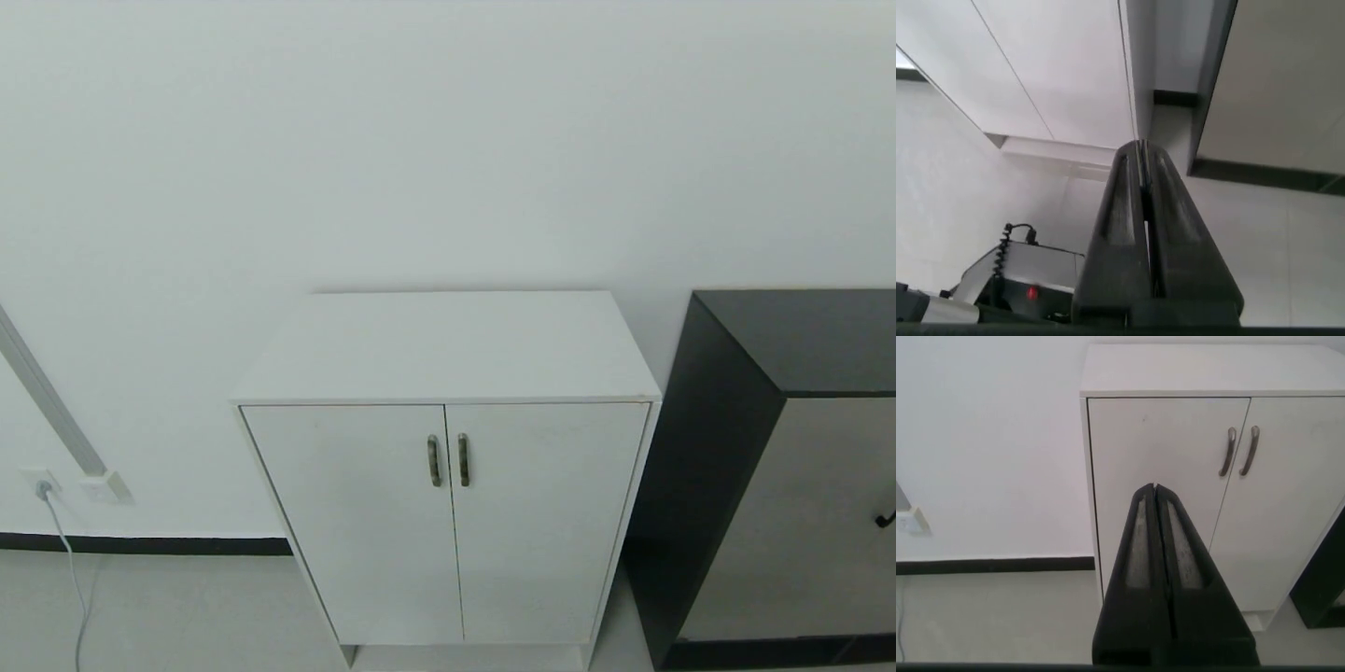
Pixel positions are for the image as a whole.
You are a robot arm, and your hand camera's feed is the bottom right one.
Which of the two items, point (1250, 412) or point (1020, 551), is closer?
point (1250, 412)

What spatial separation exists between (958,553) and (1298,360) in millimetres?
1159

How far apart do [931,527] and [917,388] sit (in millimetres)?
478

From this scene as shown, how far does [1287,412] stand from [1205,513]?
0.788ft

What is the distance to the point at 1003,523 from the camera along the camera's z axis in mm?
1030

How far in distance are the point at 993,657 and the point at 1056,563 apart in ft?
1.178

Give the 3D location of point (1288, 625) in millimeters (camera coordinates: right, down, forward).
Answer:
(584, 425, 1044)

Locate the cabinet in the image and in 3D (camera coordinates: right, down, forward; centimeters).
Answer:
[1207, 476], at (16.2, -5.2, 57.4)

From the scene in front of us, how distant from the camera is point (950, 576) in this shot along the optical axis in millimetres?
1168

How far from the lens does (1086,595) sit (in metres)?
1.111

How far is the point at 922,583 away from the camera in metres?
1.148

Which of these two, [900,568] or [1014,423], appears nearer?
[1014,423]

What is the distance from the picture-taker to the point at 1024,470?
89.5cm

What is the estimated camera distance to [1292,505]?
2.070 ft

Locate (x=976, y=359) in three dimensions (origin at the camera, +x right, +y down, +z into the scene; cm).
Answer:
(-32.4, -32.6, 70.5)

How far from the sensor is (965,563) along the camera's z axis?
114.0cm

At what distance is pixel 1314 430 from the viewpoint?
20.43 inches
